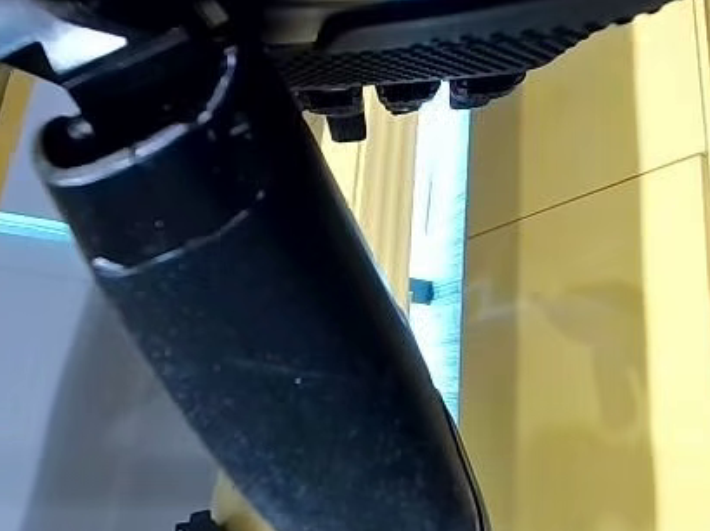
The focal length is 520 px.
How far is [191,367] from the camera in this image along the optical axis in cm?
7.2

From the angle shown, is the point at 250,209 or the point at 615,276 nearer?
the point at 250,209

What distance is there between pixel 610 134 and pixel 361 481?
689mm

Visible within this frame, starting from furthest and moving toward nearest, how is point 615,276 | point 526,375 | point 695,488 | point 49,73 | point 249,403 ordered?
point 526,375, point 615,276, point 695,488, point 249,403, point 49,73

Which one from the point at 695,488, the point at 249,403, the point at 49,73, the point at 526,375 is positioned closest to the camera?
the point at 49,73

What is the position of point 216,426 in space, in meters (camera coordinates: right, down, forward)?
(-0.020, 0.023, 0.077)

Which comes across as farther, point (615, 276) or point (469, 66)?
point (615, 276)

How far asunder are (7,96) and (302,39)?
0.718m

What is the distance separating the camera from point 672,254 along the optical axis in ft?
1.839

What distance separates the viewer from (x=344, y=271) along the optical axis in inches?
2.89

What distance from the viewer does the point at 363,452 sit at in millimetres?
83

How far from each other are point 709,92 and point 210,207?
2.134 feet

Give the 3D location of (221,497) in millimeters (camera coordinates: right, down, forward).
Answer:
(-151, 259, 611)

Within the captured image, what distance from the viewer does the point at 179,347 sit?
0.070 m

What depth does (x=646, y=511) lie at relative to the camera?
0.550 metres

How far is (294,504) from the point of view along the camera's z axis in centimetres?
8.6

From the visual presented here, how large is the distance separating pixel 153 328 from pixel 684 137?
0.645 metres

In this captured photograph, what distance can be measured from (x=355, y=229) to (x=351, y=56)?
25mm

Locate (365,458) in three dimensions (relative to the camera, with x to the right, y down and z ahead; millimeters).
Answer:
(2, 30, 84)

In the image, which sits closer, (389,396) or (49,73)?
(49,73)

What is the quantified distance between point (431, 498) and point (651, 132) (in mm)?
639

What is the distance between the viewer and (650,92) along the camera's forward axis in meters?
0.613

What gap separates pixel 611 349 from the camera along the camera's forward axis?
0.614 metres
